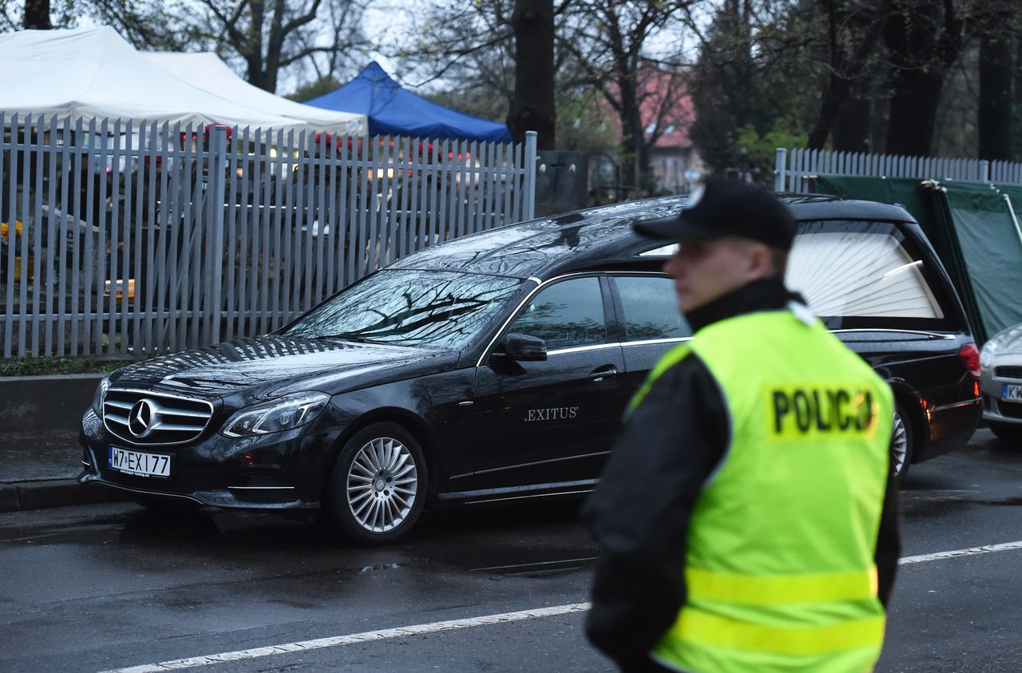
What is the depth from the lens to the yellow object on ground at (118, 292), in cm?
1155.5
